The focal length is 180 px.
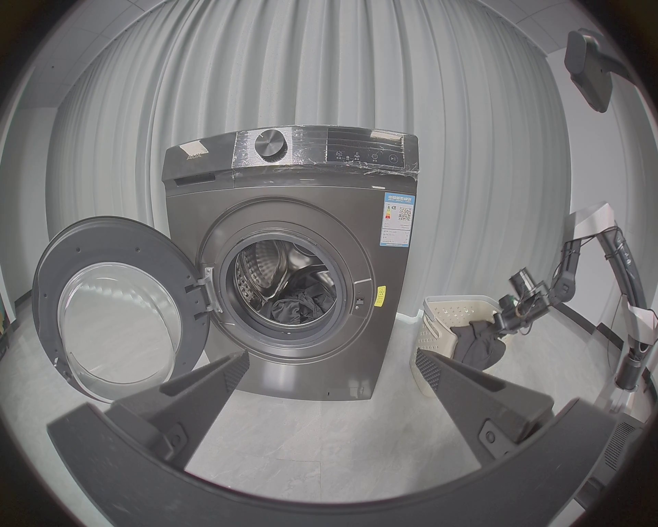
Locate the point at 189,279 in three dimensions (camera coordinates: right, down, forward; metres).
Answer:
(-0.324, 0.039, 0.347)

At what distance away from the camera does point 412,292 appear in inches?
41.22

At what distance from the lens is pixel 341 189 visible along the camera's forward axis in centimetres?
33.2

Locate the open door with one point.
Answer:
[117, 308]

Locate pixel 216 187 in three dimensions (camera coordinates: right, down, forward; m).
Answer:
(-0.243, -0.161, 0.330)

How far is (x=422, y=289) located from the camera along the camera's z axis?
102.3 cm

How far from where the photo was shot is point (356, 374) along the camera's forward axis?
1.671 ft

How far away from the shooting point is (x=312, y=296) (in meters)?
0.710

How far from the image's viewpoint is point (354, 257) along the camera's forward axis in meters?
0.390

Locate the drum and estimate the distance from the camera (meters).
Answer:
(288, 289), 0.747 meters

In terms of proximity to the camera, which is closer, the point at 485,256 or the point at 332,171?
the point at 332,171

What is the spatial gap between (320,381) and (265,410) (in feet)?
0.843

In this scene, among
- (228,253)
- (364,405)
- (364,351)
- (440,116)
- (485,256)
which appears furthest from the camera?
(485,256)

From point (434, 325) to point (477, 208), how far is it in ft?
2.740

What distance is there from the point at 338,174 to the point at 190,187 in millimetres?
340

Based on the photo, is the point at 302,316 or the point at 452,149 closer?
the point at 302,316

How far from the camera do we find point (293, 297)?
703 mm

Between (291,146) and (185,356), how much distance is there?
56.3 cm

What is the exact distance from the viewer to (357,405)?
562mm
